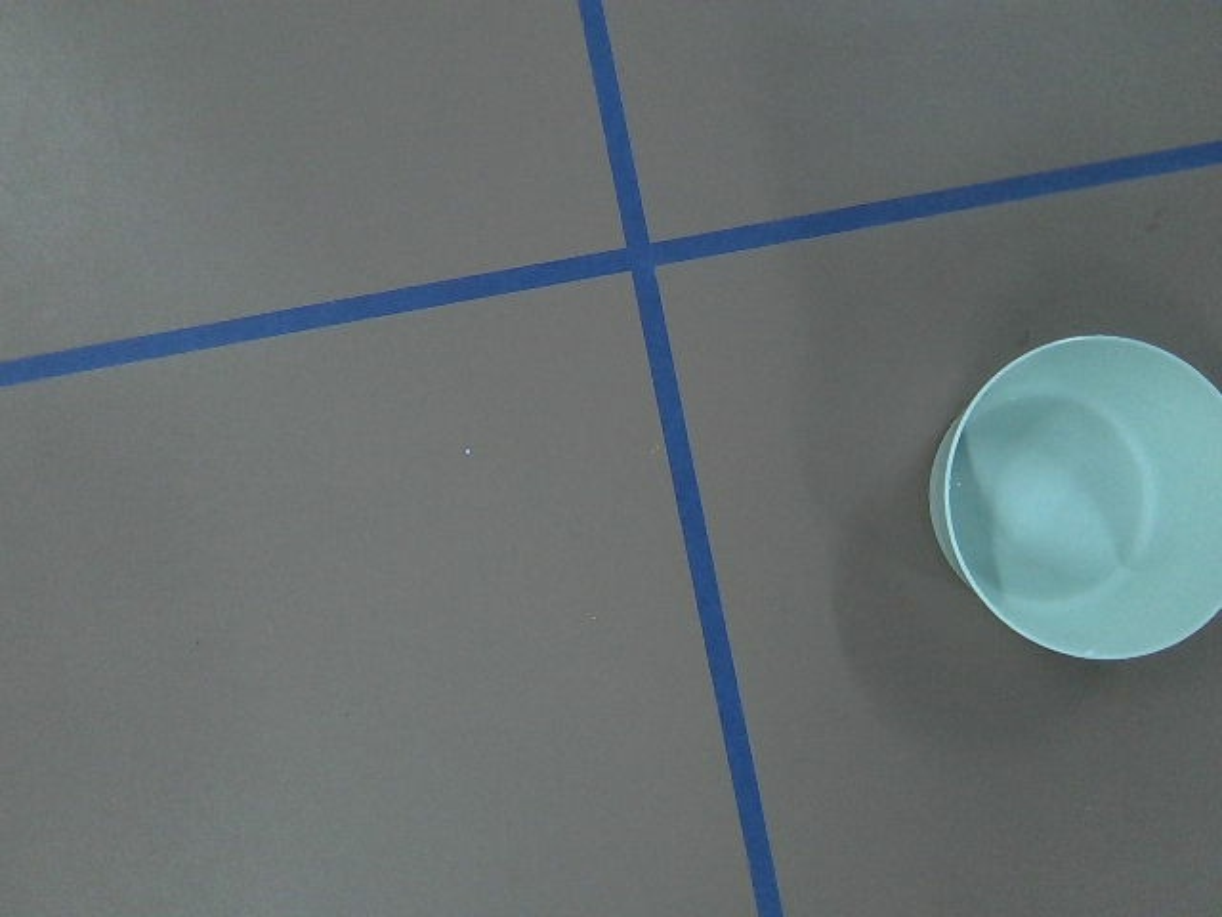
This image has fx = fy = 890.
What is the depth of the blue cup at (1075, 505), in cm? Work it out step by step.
True size ≈ 12.6 cm
Edge pixels: (1075, 339), (1075, 656)
Size in pixels = 656 - 339 = 317 px
Depth = focal length × true size / size in pixels = 890 × 12.6 / 317 = 35.4 cm
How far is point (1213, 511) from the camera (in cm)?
35.9
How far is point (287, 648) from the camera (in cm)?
36.9
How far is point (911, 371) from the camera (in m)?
0.382
